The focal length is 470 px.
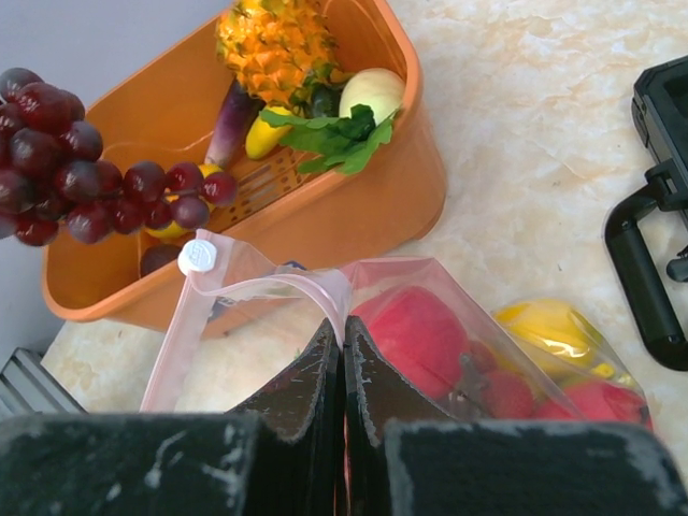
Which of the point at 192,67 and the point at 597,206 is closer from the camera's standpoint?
the point at 597,206

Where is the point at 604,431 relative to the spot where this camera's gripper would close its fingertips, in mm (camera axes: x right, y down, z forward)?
(19, -9, -116)

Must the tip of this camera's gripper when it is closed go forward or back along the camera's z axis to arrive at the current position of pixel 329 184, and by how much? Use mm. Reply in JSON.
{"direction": "forward", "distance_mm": 175}

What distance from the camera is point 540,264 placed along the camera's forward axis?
1.313 feet

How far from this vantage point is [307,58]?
1.347 ft

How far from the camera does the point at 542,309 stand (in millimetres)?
338

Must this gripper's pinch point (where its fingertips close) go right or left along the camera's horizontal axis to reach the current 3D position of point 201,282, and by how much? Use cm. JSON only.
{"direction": "left", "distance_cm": 6.2}

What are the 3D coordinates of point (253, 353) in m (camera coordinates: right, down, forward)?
(-0.097, 0.102, 0.500)

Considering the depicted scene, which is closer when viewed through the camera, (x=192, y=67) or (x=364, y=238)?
(x=364, y=238)

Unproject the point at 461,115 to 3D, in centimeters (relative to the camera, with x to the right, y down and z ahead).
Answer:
(12.8, -15.4, 50.1)

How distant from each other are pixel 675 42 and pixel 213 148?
1.631 feet

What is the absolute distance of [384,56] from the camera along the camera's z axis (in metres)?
0.443

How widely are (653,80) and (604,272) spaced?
0.161 meters

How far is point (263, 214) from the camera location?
13.22 inches

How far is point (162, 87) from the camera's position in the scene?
20.72 inches

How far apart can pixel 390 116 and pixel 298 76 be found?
14.1 cm

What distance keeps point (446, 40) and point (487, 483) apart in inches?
23.78

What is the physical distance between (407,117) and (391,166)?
1.58 inches

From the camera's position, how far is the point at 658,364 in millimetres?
333

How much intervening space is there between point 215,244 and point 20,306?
63.0 centimetres

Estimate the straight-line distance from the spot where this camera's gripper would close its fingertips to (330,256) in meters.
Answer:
0.277

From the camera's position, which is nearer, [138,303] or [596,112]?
[138,303]

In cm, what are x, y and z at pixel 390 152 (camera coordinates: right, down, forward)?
(3.3, -7.6, 33.2)

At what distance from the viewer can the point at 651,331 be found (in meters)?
0.327

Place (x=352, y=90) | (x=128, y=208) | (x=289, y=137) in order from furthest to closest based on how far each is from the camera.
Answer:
(x=352, y=90) > (x=289, y=137) > (x=128, y=208)

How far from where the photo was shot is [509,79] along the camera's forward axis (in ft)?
1.618

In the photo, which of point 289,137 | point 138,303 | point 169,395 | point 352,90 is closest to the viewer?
point 169,395
